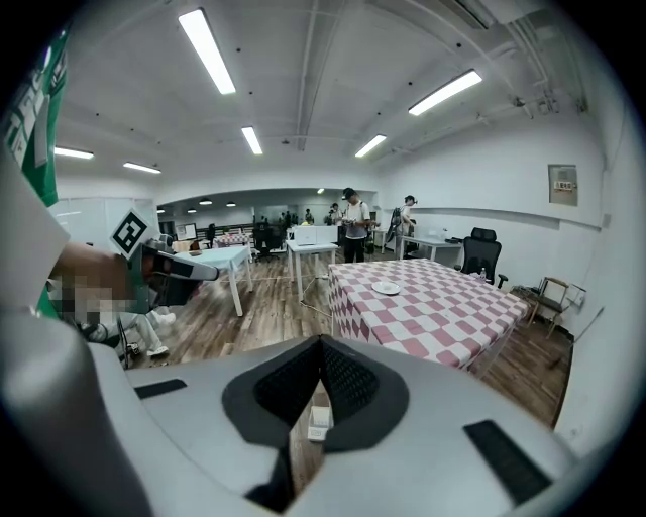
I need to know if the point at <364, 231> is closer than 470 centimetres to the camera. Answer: Yes.
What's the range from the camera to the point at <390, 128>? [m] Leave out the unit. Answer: 2.570
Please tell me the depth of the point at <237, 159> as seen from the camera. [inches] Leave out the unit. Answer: 139.5
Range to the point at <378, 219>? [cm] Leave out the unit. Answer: 541.5
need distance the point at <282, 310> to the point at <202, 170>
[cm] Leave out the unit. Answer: 460.5
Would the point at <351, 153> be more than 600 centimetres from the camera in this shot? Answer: No.
